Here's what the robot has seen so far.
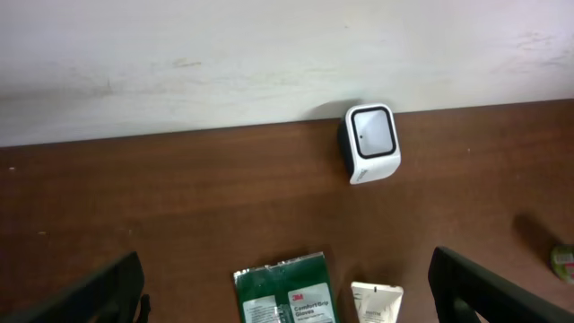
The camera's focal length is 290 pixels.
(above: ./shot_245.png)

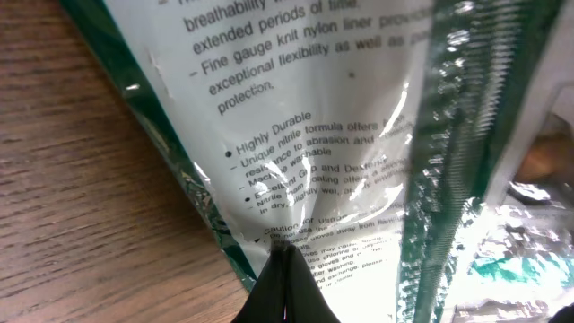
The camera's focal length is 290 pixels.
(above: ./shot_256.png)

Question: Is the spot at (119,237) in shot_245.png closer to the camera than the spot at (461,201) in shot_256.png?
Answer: no

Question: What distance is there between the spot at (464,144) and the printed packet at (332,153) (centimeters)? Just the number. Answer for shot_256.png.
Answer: 4.5

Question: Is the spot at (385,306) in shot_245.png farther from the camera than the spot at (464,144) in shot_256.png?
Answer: yes

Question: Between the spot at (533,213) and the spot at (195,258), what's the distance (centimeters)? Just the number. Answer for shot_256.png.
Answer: 12.7

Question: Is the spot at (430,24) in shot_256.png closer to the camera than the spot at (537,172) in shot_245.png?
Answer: yes

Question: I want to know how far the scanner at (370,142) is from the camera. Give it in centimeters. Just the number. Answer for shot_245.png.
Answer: 49.6

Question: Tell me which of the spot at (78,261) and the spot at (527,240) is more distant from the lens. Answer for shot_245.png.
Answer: spot at (527,240)

